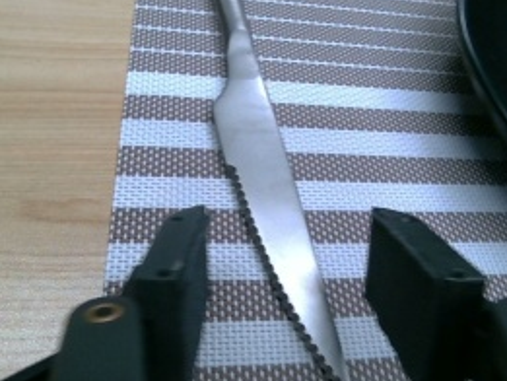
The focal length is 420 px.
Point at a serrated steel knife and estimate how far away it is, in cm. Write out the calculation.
Location: (269, 179)
Edge pixels: (238, 202), (294, 185)
Apparent span = √((294 − 238)² + (202 − 185)²) = 59 px
Real span ≈ 1.8 cm
Distance from the camera = focal length × real span / apparent span = 420 × 1.8 / 59 = 12.8 cm
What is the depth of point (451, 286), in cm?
6.6
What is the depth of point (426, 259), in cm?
7.2
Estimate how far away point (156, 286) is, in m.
0.070
